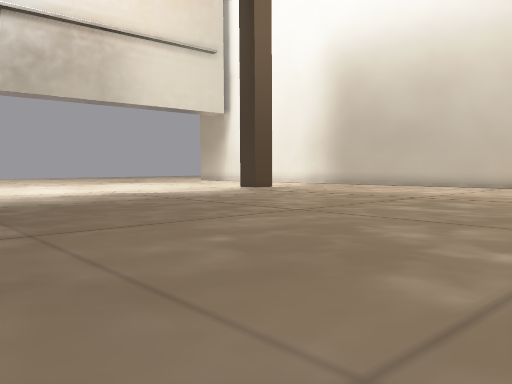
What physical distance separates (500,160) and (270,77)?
66.2 cm

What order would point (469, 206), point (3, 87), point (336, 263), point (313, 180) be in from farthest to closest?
point (313, 180), point (3, 87), point (469, 206), point (336, 263)

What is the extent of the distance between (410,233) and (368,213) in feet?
0.52

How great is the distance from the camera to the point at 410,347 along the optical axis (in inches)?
5.01

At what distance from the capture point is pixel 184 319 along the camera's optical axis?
0.15 metres

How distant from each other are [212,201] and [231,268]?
483mm

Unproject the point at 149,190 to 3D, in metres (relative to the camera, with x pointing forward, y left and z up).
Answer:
(1.093, 0.275, 0.004)

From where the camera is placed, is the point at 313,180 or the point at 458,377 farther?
the point at 313,180

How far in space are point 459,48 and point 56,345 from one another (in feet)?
4.16

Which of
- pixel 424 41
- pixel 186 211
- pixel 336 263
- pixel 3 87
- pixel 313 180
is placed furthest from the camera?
pixel 313 180

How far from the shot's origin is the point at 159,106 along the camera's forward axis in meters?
1.67

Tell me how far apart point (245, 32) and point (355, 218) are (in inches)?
36.87

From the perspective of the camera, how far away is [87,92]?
4.853 ft

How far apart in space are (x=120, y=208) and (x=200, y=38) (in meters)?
1.37

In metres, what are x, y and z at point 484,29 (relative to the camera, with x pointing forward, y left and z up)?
(1.101, -0.595, 0.423)

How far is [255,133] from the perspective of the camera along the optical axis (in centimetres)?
122.7

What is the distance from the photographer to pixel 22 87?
4.411 ft

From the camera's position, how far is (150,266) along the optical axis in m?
0.24

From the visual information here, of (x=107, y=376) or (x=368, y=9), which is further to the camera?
(x=368, y=9)

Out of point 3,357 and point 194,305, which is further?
point 194,305

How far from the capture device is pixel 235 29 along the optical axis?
6.094ft

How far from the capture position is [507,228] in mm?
375

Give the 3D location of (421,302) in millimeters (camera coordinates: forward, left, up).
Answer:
(170, -66, -44)
